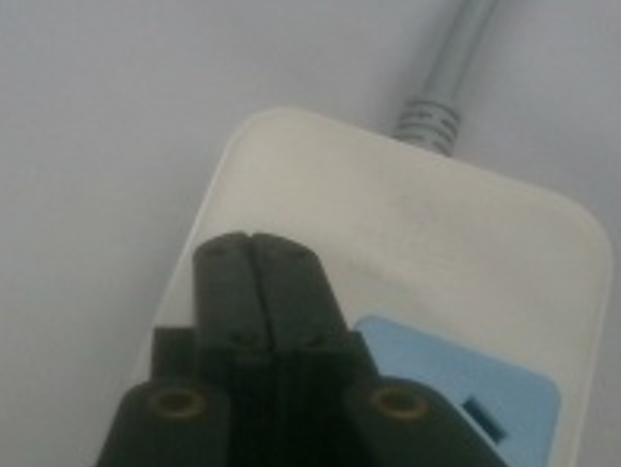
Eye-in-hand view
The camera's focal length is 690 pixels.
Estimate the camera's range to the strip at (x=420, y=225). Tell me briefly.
In camera coordinates, the strip at (x=420, y=225) has a depth of 0.124 m.

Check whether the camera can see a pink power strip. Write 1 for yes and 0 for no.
0

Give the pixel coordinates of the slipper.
I can't spot any slipper.

